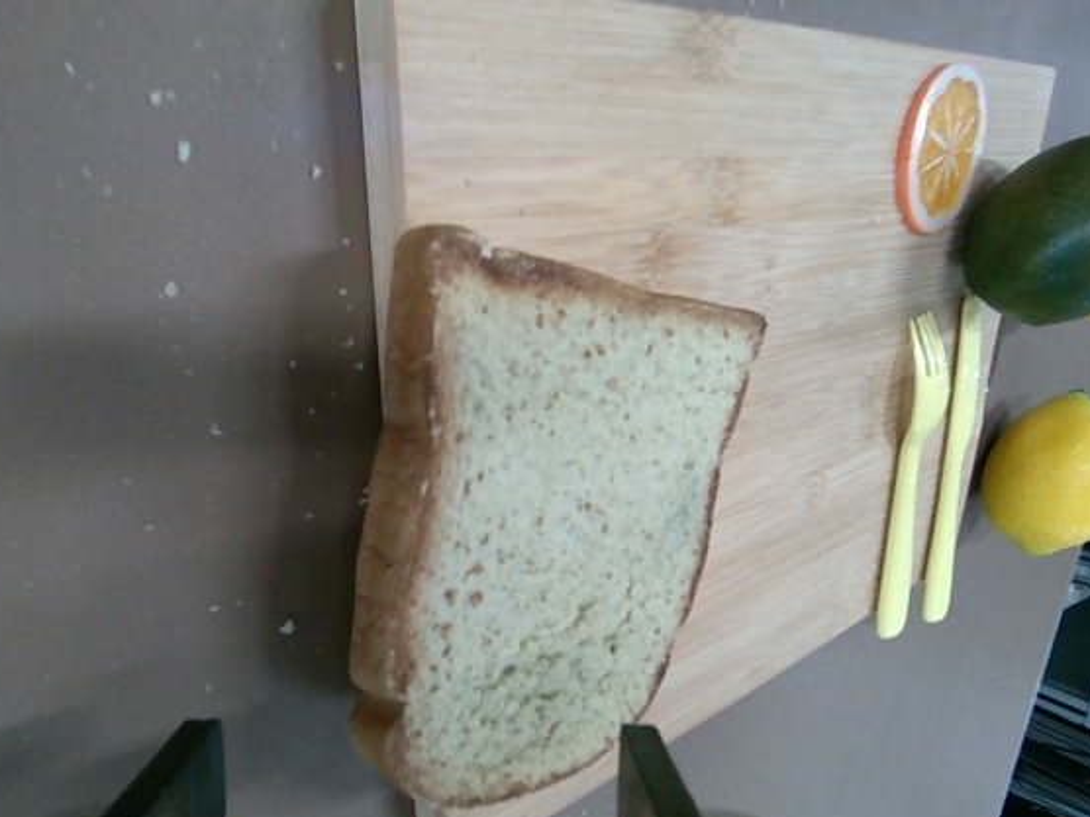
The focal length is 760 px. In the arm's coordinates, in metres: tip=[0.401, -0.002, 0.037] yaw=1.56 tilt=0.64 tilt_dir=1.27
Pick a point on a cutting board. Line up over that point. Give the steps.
Cutting board: at (679, 151)
Where the gripper would land: (387, 712)
Error right in the image ≈ 0.103 m
Error up in the image ≈ 0.129 m
Image right, in the arm's axes = (cos(yaw), sin(yaw)) = (cos(1.56), sin(1.56)) = (0.011, 1.000)
Image up, in the arm's axes = (-sin(yaw), cos(yaw)) = (-1.000, 0.011)
Move = error right * image right + error up * image up = 0.103 * (0.011, 1.000) + 0.129 * (-1.000, 0.011) = (-0.128, 0.104) m
New position = tip + move = (0.401, -0.002) + (-0.128, 0.104) = (0.273, 0.102) m
Length of the move = sqrt((-0.128)^2 + 0.104^2) = 0.165 m
Lined up before moving (within 0.02 m)? 0.165 >= 0.02, so no
